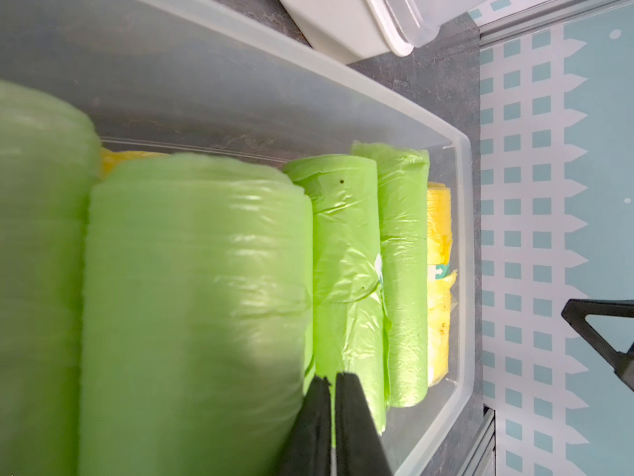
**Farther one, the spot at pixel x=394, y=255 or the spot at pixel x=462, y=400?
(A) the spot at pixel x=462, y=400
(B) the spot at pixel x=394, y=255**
(A)

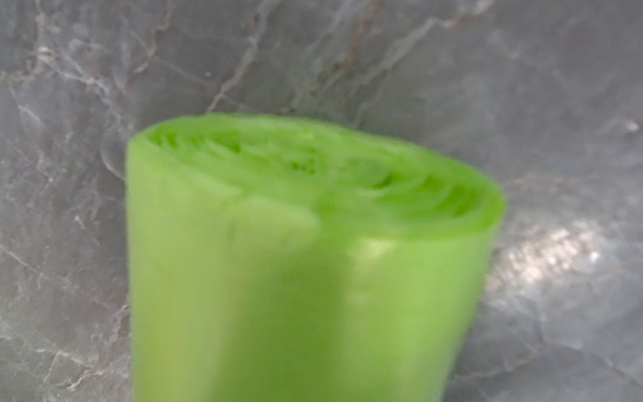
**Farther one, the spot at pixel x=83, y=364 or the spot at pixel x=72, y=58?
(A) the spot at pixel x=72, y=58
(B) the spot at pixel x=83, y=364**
(B)

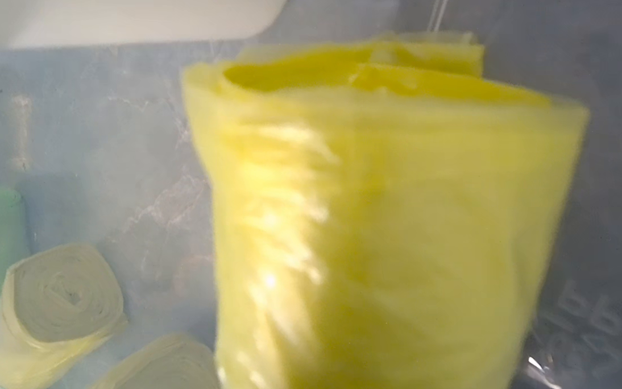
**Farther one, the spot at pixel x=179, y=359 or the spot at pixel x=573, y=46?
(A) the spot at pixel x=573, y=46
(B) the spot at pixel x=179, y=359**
(B)

